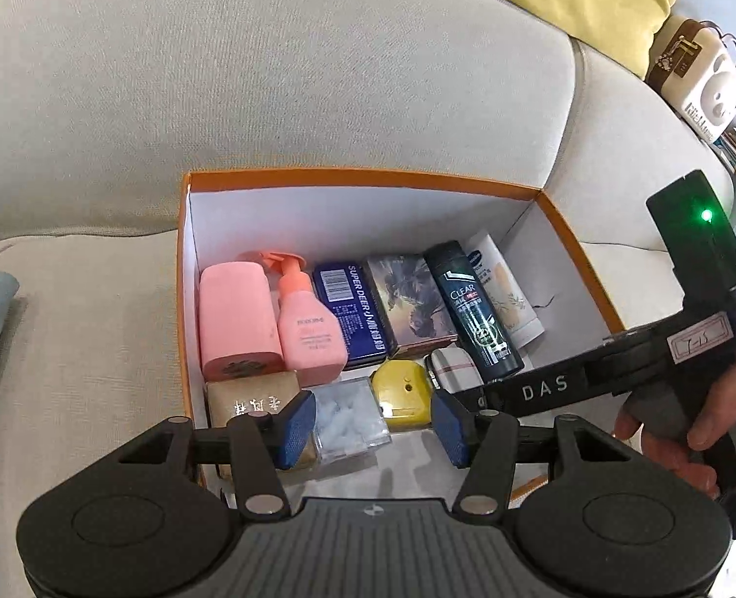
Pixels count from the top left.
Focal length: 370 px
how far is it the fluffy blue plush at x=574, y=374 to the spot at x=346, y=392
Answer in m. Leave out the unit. not visible
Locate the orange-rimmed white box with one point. x=583, y=265
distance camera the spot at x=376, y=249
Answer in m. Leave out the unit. 0.299
